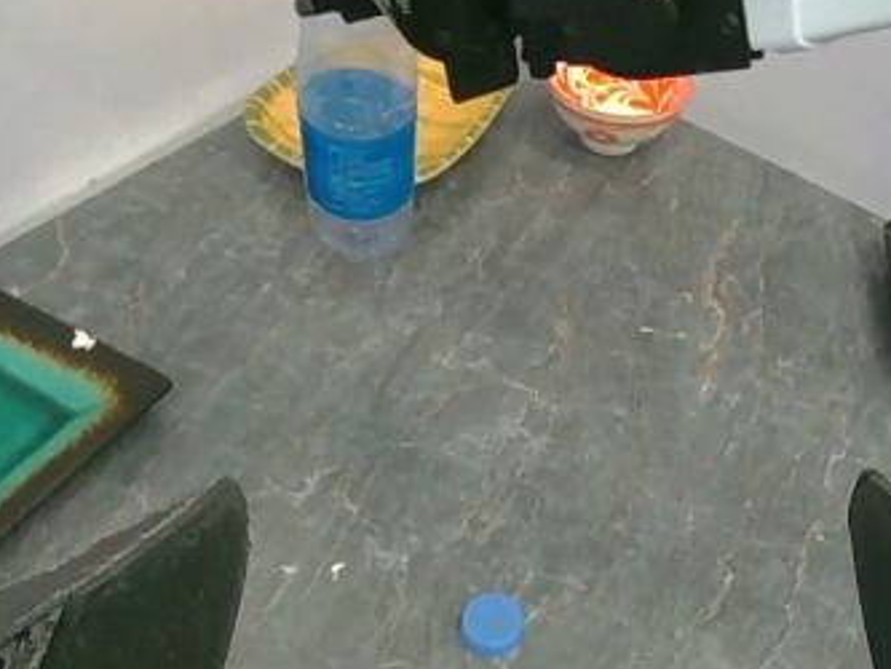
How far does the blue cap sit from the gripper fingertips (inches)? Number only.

16.5

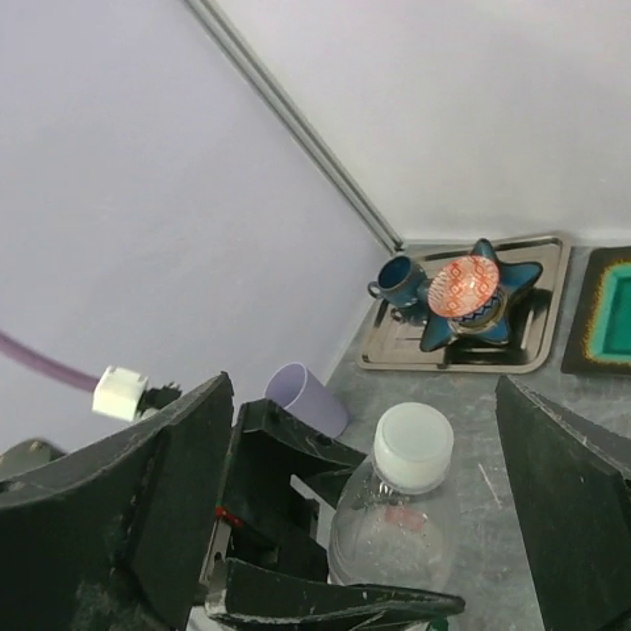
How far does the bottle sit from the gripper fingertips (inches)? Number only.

4.1

